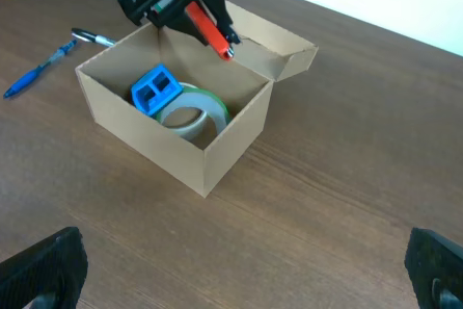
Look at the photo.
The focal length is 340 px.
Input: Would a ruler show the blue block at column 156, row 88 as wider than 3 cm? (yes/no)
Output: Yes
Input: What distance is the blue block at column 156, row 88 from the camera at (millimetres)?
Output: Close to 398 mm.
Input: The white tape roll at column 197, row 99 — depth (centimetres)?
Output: It's 42.2 cm away.
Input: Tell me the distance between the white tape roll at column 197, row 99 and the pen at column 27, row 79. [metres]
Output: They're about 0.273 m apart.
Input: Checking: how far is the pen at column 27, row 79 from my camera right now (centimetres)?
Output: The depth is 49.1 cm.
